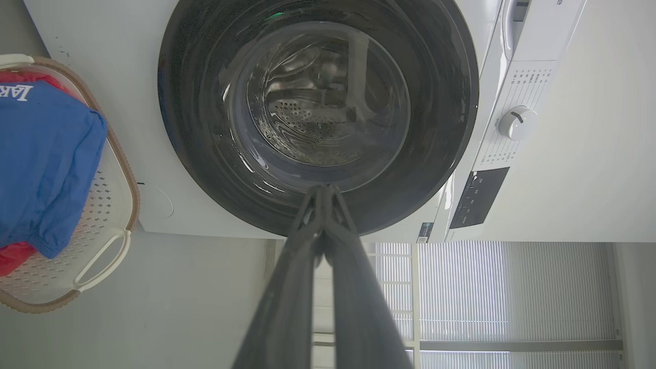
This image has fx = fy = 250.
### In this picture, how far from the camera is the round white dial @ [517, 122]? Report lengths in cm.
About 42.6 cm

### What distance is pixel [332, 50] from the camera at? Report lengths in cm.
About 40.2 cm

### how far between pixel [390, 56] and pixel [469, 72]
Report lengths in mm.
About 118 mm

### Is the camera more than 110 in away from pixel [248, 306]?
No

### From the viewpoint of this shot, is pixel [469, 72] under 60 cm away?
Yes

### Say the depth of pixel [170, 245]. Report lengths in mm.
About 783 mm

